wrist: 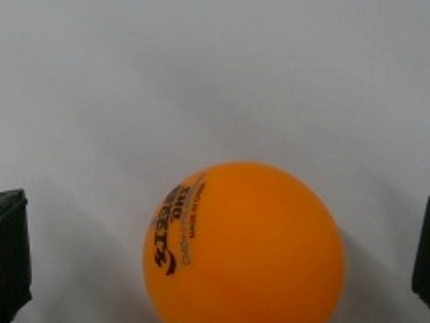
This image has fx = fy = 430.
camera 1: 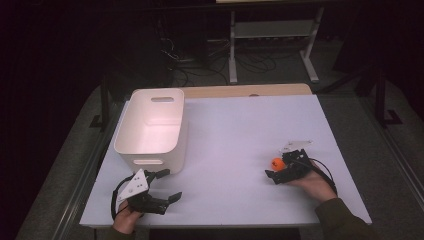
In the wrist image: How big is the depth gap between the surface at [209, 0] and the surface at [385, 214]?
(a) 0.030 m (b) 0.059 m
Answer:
(a) 0.030 m
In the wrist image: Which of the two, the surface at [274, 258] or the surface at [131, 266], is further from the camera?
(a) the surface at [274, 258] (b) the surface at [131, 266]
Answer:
(b) the surface at [131, 266]
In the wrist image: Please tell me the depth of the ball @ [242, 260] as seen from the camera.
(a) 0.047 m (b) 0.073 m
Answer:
(b) 0.073 m
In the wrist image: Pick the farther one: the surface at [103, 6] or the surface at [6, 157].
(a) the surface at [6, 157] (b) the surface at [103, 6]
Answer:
(b) the surface at [103, 6]
